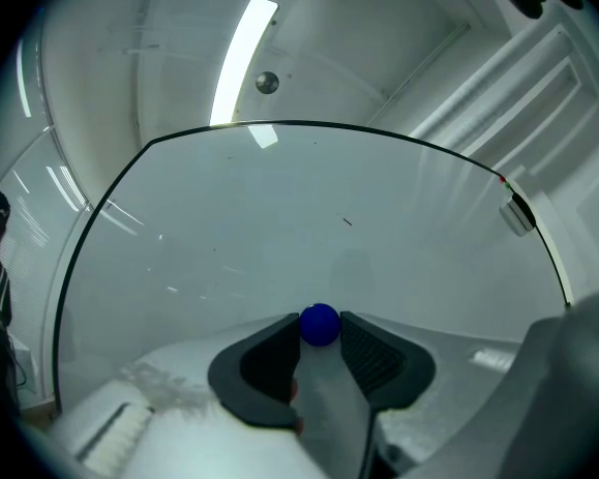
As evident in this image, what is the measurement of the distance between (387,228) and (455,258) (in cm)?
10.2

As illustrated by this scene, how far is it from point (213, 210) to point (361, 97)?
6.359 feet

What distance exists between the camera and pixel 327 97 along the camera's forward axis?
1.253 metres

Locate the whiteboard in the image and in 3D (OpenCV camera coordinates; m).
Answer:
(322, 222), at (0.023, -0.017, 0.157)

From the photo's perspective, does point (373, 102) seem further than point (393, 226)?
Yes

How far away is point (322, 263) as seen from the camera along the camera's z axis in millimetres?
137

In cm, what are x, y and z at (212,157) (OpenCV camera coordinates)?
(-13.8, -12.5, 21.2)

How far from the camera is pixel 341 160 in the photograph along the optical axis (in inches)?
8.41

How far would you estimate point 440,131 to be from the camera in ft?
1.478

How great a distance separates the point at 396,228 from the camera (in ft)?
0.514

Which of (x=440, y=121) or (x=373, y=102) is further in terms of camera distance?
(x=373, y=102)

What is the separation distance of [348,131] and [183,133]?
359 millimetres

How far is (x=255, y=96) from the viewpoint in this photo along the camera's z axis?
4.187ft

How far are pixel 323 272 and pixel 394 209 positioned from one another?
12.3cm

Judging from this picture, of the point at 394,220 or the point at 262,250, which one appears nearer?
the point at 262,250

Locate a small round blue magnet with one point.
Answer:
(320, 324)

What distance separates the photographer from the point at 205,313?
4.43 inches

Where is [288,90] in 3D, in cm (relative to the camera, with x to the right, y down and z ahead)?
(-15.0, -151.6, 121.5)

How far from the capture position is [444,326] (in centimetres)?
11.3
